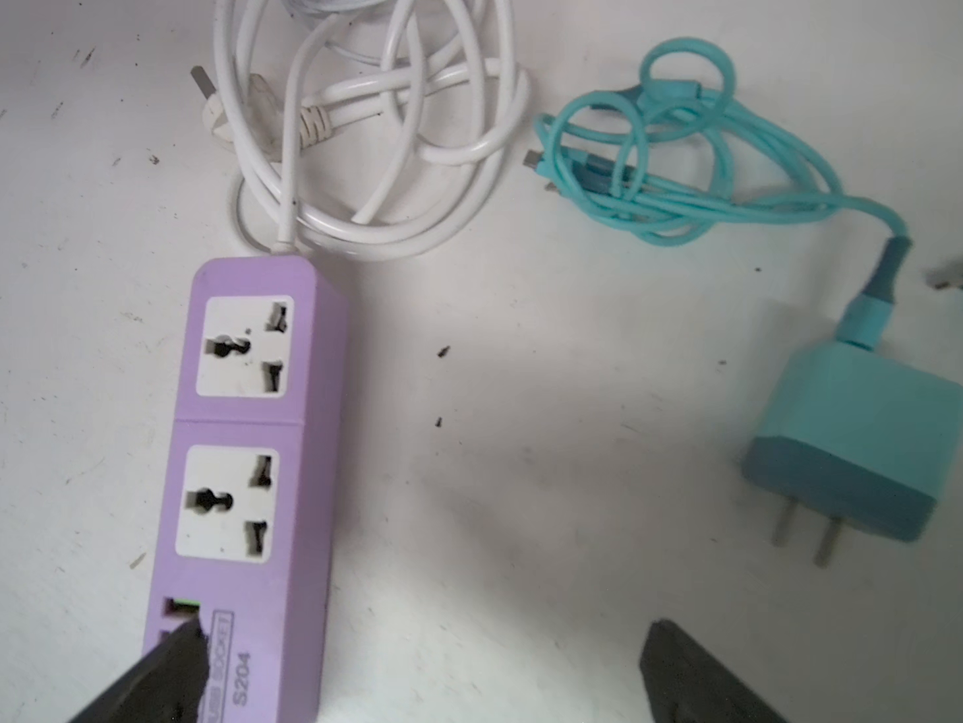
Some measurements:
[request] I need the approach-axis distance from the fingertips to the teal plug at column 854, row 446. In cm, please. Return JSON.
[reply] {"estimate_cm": 4.8}
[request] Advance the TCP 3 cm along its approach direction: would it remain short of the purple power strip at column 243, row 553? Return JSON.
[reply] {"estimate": true}
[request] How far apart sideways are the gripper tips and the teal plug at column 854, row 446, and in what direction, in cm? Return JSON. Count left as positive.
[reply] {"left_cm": -12.5}
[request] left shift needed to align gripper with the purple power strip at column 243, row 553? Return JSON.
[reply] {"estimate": true}
